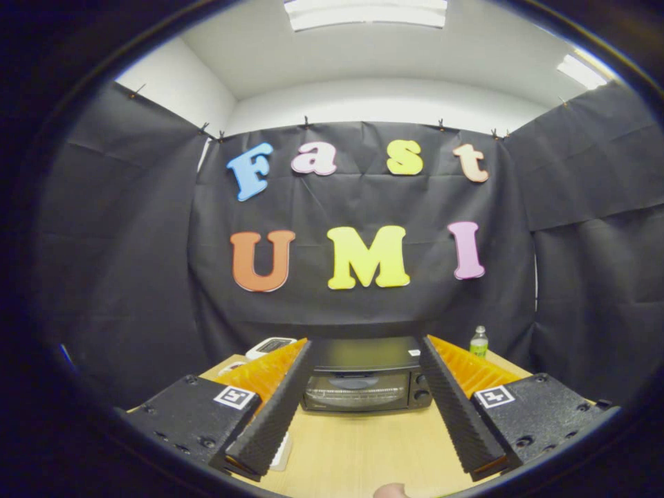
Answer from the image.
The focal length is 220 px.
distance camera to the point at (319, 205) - 102.2 cm
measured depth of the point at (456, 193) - 96.2 cm
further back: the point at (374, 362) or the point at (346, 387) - the point at (374, 362)
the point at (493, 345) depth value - 75.8 cm
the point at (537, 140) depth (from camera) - 67.3 cm
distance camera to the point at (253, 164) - 108.9 cm
